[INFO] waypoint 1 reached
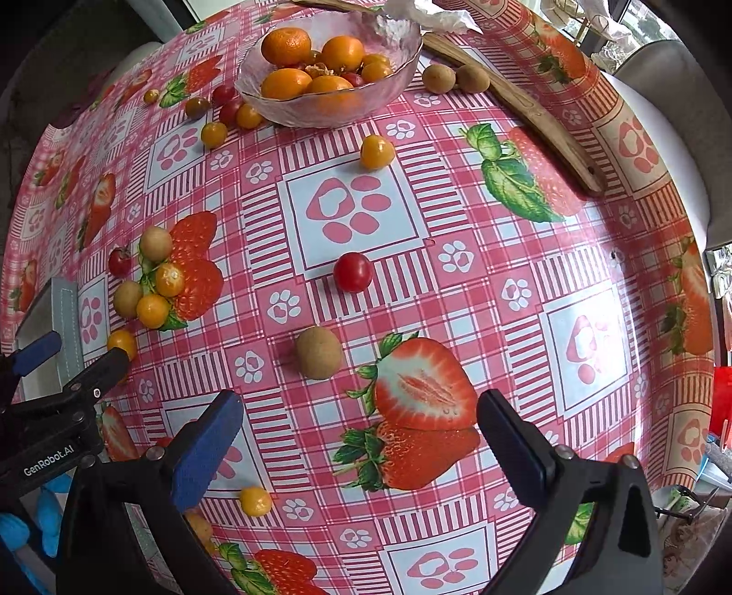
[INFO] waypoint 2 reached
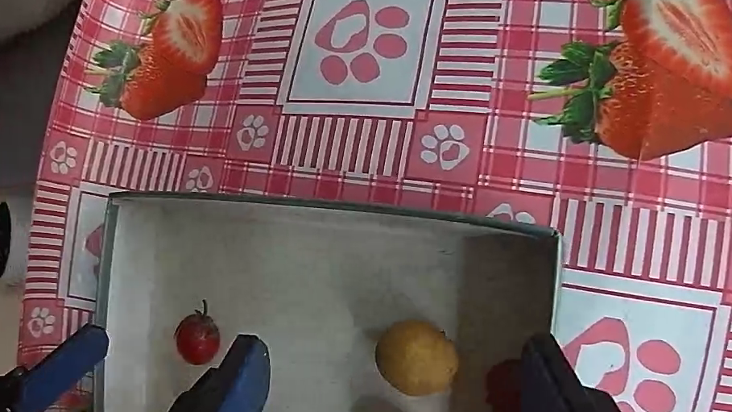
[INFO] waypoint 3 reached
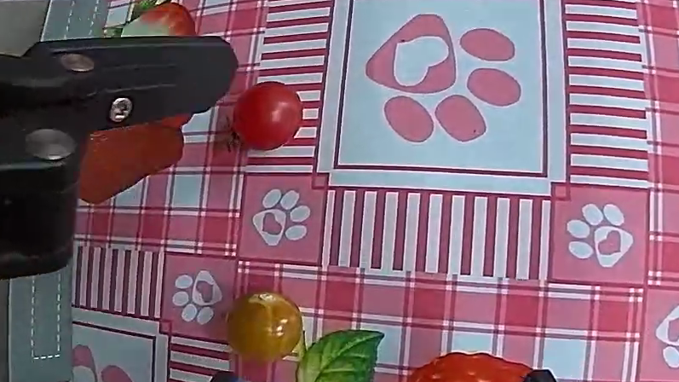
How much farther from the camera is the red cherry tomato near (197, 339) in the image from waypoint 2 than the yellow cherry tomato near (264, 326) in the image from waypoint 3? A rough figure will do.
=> 60 millimeters.
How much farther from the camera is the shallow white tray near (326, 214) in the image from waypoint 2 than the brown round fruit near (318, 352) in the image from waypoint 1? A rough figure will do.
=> 55 millimeters.
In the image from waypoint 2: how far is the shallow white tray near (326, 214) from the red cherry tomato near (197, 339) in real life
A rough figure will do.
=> Approximately 85 millimeters.
